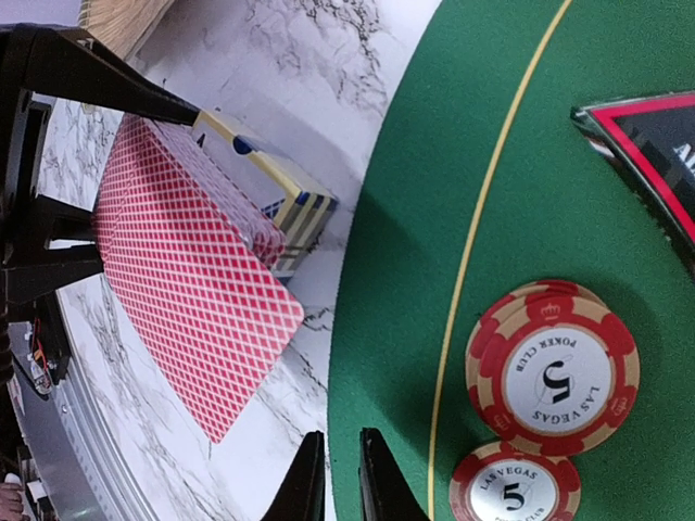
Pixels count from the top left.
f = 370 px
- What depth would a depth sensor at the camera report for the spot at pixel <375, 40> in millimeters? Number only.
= 115
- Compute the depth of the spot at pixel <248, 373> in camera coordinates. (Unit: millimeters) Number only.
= 94
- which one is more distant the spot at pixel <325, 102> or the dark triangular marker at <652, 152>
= spot at pixel <325, 102>
